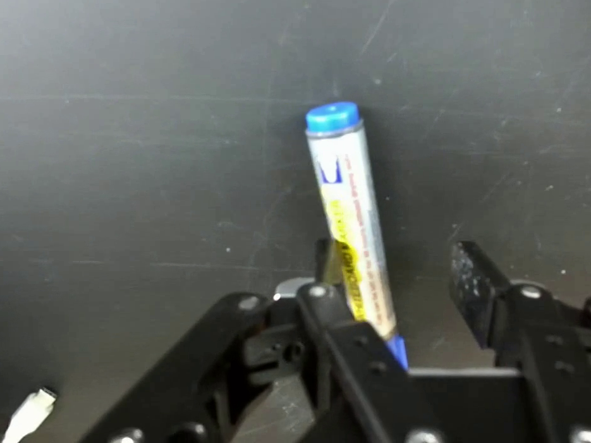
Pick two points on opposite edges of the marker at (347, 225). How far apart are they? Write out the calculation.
Physical size ≈ 1.8 cm
Opposite edges: (328, 229), (379, 220)
Size in the image = √((379 − 328)² + (229 − 220)²) = 52 px
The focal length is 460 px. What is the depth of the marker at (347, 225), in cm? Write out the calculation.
Depth = focal length × physical size / size in the image = 460 × 1.8 / 52 = 15.9 cm
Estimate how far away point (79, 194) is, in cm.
17.2
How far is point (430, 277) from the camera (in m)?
0.192
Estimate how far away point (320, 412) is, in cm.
10.9
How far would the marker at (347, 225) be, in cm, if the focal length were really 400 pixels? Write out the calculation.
Depth = focal length × physical size / size in the image = 400 × 1.8 / 52 = 13.8 cm
